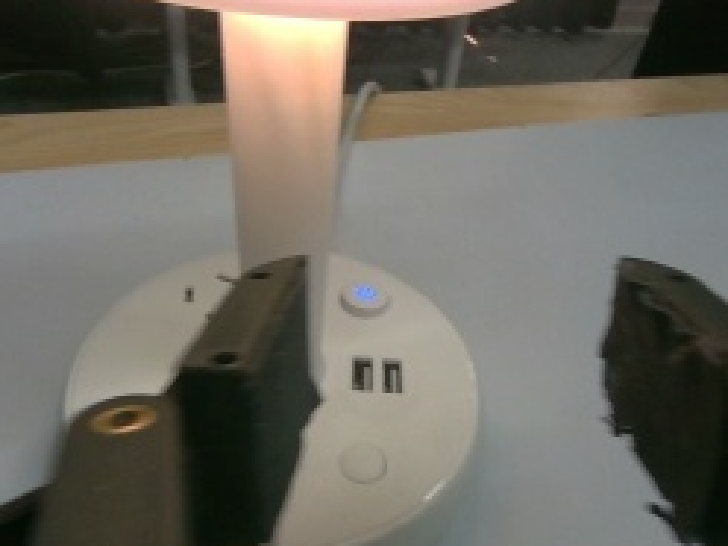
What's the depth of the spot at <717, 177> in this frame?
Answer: 36.4 cm
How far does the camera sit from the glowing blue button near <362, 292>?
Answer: 20.8 cm
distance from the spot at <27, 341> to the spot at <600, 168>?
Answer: 29.4 cm
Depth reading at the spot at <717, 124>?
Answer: 42.3 cm
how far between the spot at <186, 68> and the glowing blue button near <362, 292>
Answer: 144.3 cm
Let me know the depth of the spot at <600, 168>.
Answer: 35.6 cm
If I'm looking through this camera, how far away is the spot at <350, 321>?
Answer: 20.0 cm
